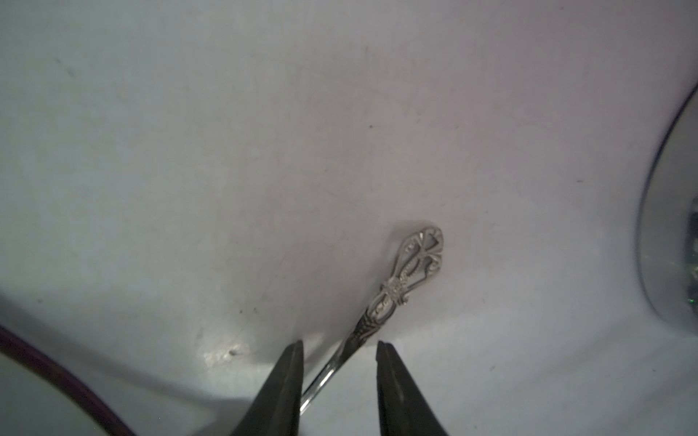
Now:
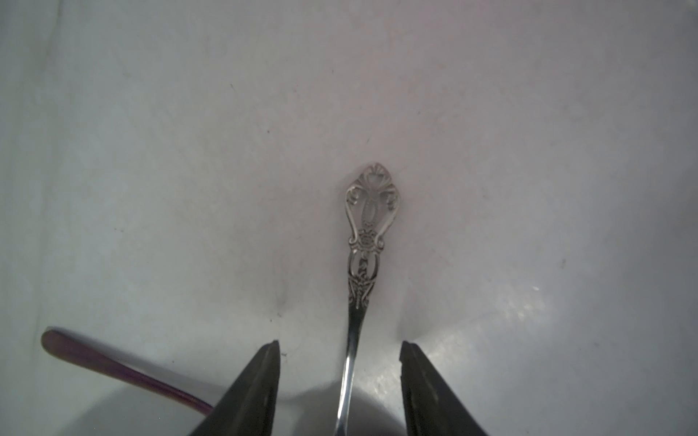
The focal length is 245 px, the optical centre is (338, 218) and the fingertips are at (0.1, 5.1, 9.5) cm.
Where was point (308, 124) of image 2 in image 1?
[410, 152]
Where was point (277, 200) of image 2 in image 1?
[338, 198]
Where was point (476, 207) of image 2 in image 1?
[477, 306]
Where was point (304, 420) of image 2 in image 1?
[211, 428]
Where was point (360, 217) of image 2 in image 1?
[402, 265]
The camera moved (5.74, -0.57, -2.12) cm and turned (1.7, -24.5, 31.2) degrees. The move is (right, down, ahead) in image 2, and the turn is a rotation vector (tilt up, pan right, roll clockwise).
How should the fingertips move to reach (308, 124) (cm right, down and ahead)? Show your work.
Match in image 1: (410, 152)
Lens distortion: small
With the camera's turn undone = (410, 152) rotated by (-1.7, 24.5, -31.2) degrees = (483, 82)
Shift in x = 483 - 308 = 175 px
Pixels from centre = 483 - 338 = 145 px
Depth = (focal length * move right - pixels from centre * move ahead) / shift = (245 * 5.74 - 145 * (-2.12)) / 175 = (1406.3 - (-307.4)) / 175 = 1713.7 / 175 = 9.8 cm
Right of the camera ≈ -1.2 cm
Down from the camera ≈ -3.5 cm
Offset = (right, down, depth) - fingertips = (-1.2, -3.5, 9.8) - (0.1, 5.1, 9.5) = (-1.3, -8.6, 0.3) cm
Would closing now pinch that exact spot? no
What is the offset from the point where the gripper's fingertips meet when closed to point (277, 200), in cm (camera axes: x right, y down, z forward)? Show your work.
Match in image 1: (338, 198)
Lens distortion: small
With the camera's turn undone = (338, 198) rotated by (-1.7, 24.5, -31.2) degrees = (434, 177)
Shift in x = 434 - 277 = 157 px
Pixels from centre = 434 - 338 = 96 px
Depth = (focal length * move right - pixels from centre * move ahead) / shift = (245 * 5.74 - 96 * (-2.12)) / 157 = (1406.3 - (-203.52)) / 157 = 1609.82 / 157 = 10.3 cm
Right of the camera = (x - centre x) * depth / focal length = (277 - 338) * 10.3 / 245 = -2.6 cm
Down from the camera = (y - centre y) * depth / focal length = (200 - 218) * 10.3 / 245 = -0.8 cm
Offset = (right, down, depth) - fingertips = (-2.6, -0.8, 10.3) - (0.1, 5.1, 9.5) = (-2.7, -5.9, 0.8) cm
Would closing now pinch that exact spot? no
